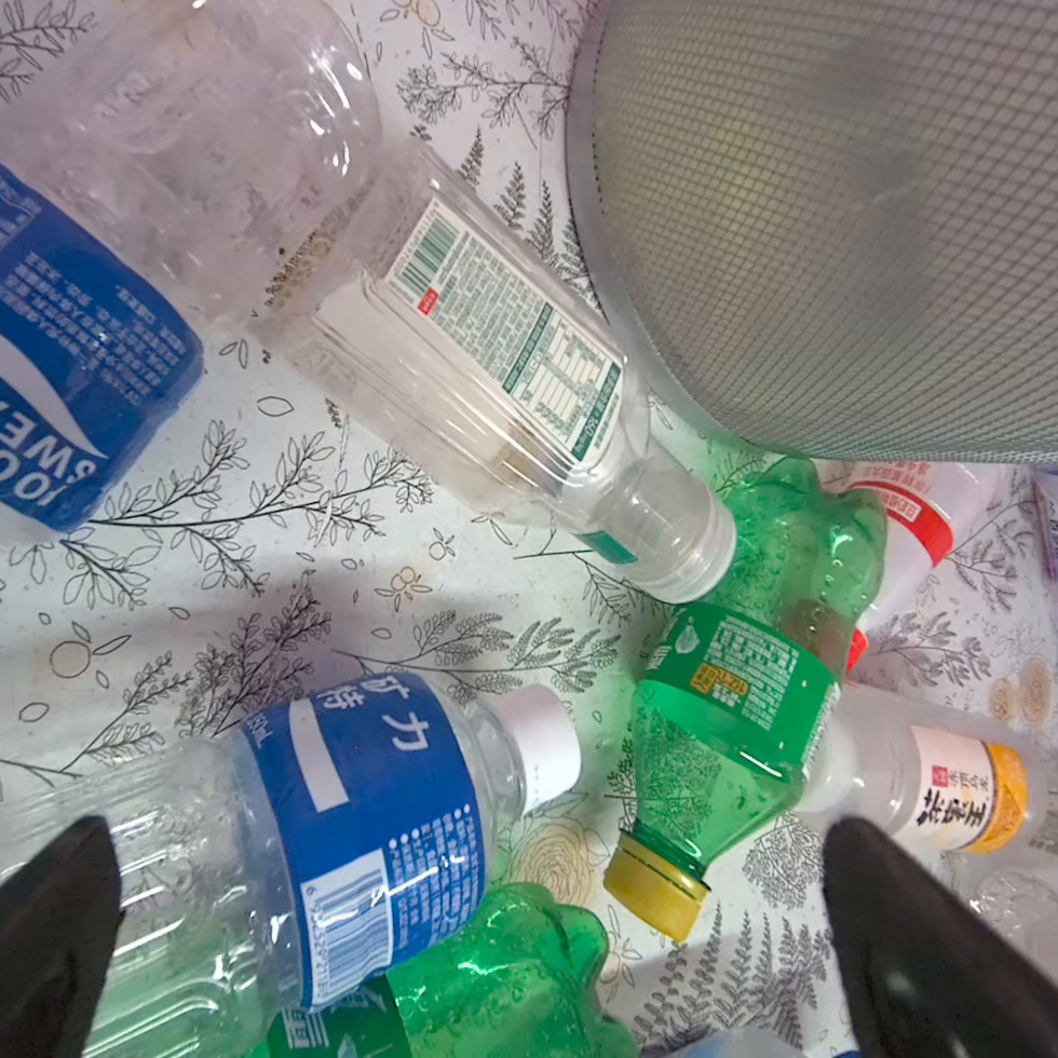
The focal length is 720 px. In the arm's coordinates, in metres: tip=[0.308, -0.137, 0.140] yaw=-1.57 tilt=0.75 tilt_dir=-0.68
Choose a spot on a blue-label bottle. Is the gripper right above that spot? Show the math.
Blue-label bottle: pixel (356, 829)
Going straight down, the gripper lands at: (270, 702)
Gap right in the image ≈ 0.013 m
Gap up in the image ≈ -0.022 m
Image right, in the arm's axes = (cos(yaw), sin(yaw)) = (cos(-1.57), sin(-1.57)) = (0.001, -1.000)
Image up, in the arm's axes = (-sin(yaw), cos(yaw)) = (1.000, 0.001)
Move = gap right × image right + gap up × image up = 0.013 × (0.001, -1.000) + (-0.022) × (1.000, 0.001) = (-0.022, -0.013) m
Target = tip + move = (0.308, -0.137) + (-0.022, -0.013) = (0.286, -0.150) m
Distance to move = √((-0.022)² + (-0.013)²) = 0.026 m
Lined up (within 0.02 m)? 0.026 ≥ 0.02, so no
